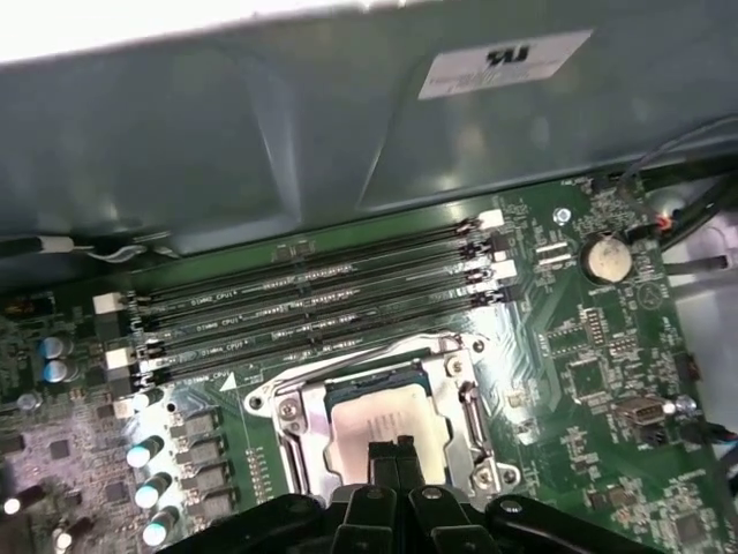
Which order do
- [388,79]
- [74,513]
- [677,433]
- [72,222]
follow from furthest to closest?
[677,433]
[74,513]
[72,222]
[388,79]

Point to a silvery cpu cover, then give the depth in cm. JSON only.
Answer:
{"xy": [288, 417], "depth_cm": 17.6}

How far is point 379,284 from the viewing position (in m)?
0.189

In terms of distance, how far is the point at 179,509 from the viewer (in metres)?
0.175

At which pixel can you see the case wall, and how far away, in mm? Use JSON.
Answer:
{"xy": [231, 139], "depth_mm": 92}

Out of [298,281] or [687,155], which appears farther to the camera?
[687,155]

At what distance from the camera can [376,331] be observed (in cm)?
18.8

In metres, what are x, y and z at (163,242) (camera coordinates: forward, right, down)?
(0.170, -0.076, -0.014)

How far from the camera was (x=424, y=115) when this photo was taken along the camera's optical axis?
3.98 inches

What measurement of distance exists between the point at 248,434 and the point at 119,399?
0.050 m

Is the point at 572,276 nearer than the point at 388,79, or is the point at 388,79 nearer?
the point at 388,79

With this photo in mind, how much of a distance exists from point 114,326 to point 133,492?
66 millimetres

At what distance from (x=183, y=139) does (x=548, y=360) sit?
0.170 metres

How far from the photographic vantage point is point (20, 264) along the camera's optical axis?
0.143 metres

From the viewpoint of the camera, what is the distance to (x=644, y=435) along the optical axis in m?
0.198

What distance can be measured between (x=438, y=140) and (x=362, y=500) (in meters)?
0.091

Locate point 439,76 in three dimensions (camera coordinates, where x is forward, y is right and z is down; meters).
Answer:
(0.084, 0.013, -0.038)

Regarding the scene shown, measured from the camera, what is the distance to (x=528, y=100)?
106 millimetres

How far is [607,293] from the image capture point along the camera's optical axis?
0.203m

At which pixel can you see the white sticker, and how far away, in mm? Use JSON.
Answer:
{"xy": [507, 57], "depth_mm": 82}
